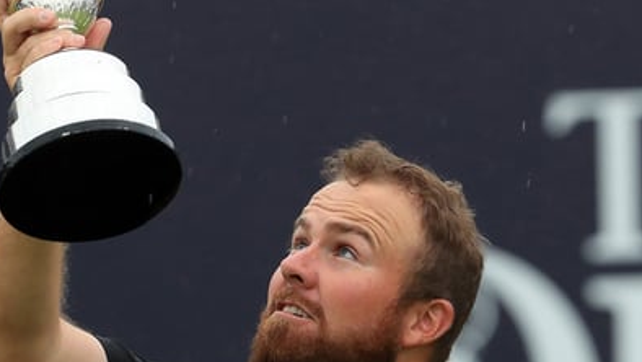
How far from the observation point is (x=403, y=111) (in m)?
15.5

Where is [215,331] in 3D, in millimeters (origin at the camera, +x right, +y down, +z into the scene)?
(-305, 437, 15586)

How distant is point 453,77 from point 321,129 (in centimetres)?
41

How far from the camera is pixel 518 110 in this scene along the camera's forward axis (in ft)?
50.4

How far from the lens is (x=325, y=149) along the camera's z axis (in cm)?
1548

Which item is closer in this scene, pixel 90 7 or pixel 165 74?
pixel 90 7

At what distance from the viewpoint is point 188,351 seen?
1555 centimetres

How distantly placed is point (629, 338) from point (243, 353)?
3.72ft

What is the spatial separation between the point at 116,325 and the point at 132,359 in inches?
285

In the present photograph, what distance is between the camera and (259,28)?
1568 centimetres

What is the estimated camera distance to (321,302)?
8527 millimetres

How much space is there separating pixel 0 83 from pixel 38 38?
873cm

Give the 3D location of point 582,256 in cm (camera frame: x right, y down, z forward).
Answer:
(74, 21, 1525)

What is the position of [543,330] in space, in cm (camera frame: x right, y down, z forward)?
(63, 42, 1527)

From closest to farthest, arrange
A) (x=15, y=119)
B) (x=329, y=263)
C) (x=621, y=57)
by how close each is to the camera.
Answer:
(x=15, y=119)
(x=329, y=263)
(x=621, y=57)

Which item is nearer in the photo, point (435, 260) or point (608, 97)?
point (435, 260)

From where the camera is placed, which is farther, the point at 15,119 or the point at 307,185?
the point at 307,185

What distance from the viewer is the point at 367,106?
50.9 feet

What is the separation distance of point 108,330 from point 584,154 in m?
1.50

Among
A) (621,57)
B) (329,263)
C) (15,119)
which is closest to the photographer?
(15,119)

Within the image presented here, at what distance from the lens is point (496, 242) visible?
1542cm

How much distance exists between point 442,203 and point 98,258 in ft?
22.8

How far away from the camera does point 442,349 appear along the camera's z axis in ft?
29.1
